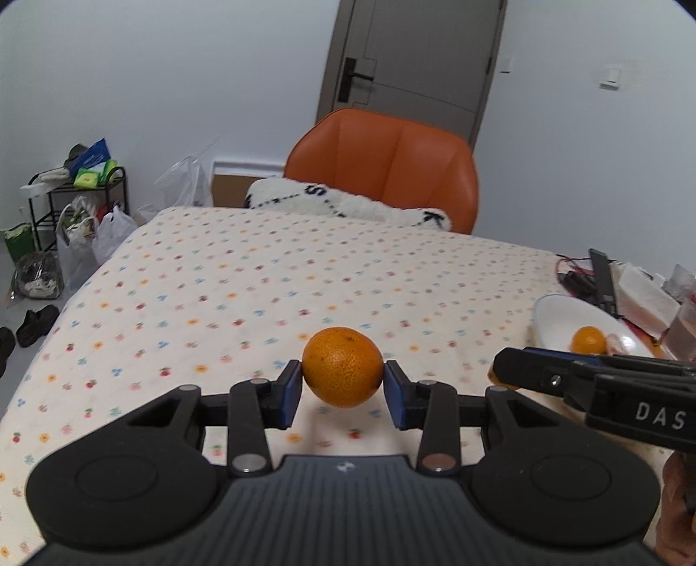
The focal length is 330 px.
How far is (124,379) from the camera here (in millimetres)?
172

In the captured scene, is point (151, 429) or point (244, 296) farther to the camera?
point (244, 296)

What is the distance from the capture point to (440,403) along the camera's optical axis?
0.291 ft

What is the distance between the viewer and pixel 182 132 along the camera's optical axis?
1.326 metres

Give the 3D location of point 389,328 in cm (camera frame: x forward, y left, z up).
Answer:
(27.2, -3.7, -3.1)

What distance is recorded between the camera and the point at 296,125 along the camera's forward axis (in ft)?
4.689

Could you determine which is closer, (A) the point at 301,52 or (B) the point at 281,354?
(B) the point at 281,354

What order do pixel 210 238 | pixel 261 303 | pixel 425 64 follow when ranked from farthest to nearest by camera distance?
1. pixel 425 64
2. pixel 210 238
3. pixel 261 303

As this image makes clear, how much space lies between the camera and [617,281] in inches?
15.54

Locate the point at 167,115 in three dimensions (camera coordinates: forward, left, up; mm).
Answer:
(1256, 884, 874)

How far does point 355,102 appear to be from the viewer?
1394 millimetres

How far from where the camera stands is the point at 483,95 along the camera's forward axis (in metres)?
1.416

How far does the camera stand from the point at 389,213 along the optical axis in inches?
27.81

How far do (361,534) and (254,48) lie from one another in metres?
1.687

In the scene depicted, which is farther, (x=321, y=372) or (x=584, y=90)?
(x=584, y=90)

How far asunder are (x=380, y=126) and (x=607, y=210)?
810 millimetres

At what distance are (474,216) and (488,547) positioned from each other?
72.1 centimetres

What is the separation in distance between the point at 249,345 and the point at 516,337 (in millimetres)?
251

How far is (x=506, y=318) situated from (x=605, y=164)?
3.206 feet

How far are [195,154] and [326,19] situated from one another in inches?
36.85

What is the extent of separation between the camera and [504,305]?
34.1 cm

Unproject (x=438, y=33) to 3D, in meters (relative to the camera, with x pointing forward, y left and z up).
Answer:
(1.208, -0.471, 1.306)

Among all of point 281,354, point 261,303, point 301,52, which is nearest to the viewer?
point 281,354
